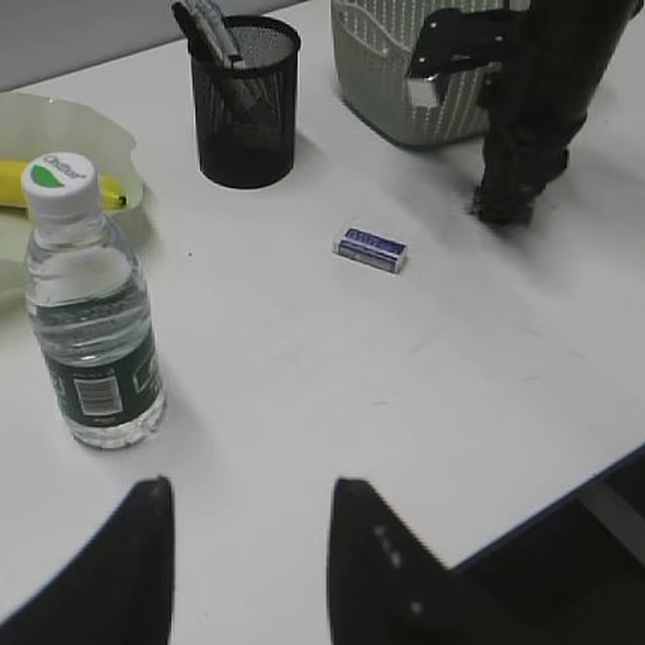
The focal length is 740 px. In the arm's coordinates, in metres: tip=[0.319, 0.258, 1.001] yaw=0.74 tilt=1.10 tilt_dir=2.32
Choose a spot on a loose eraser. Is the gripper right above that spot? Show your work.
Loose eraser: pixel (372, 247)
Going straight down, the gripper lands: below the picture
Error right in the picture ≈ 0.086 m
Error up in the picture ≈ 0.329 m
Picture right, in the arm's axes = (cos(yaw), sin(yaw)) = (cos(0.74), sin(0.74)) = (0.738, 0.674)
Picture up, in the arm's axes = (-sin(yaw), cos(yaw)) = (-0.674, 0.738)
Move = error right · picture right + error up · picture up = 0.086 · (0.738, 0.674) + 0.329 · (-0.674, 0.738) = (-0.158, 0.301) m
Goal = tip + move = (0.319, 0.258) + (-0.158, 0.301) = (0.161, 0.559) m
Distance to move = √((-0.158)² + 0.301²) = 0.340 m
Lined up (within 0.02 m)? 0.340 ≥ 0.02, so no
